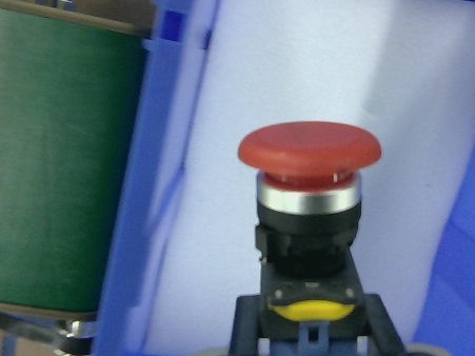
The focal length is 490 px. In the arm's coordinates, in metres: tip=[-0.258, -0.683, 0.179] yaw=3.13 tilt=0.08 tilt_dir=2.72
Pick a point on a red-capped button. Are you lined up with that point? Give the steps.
Red-capped button: at (301, 154)
Going straight down, the gripper lands at: (308, 328)
Error right in the picture ≈ -0.005 m
Error up in the picture ≈ 0.061 m
Picture right, in the arm's axes = (cos(yaw), sin(yaw)) = (cos(3.13), sin(3.13)) = (-1.000, 0.012)
Picture up, in the arm's axes = (-sin(yaw), cos(yaw)) = (-0.012, -1.000)
Move = error right × picture right + error up × picture up = -0.005 × (-1.000, 0.012) + 0.061 × (-0.012, -1.000) = (0.004, -0.061) m
Target = tip + move = (-0.258, -0.683) + (0.004, -0.061) = (-0.254, -0.744) m
Length of the move = √(0.004² + (-0.061)²) = 0.061 m
Lined up (within 0.02 m)? 0.061 ≥ 0.02, so no
